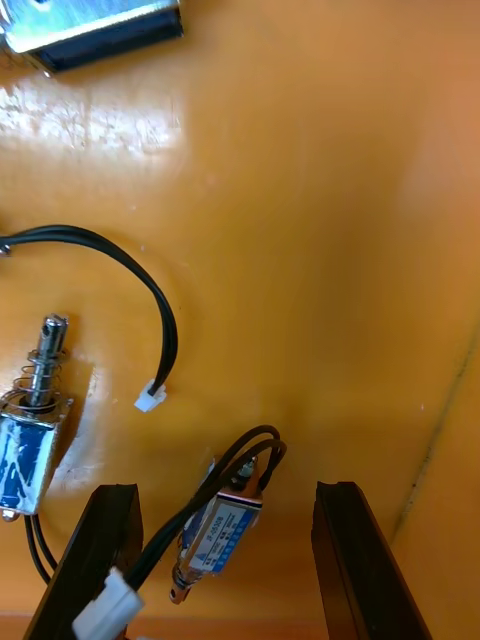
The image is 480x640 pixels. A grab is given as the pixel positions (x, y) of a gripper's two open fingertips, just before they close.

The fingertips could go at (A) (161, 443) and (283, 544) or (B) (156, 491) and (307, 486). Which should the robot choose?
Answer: B

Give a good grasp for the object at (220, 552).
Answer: [[146, 497], [298, 495]]

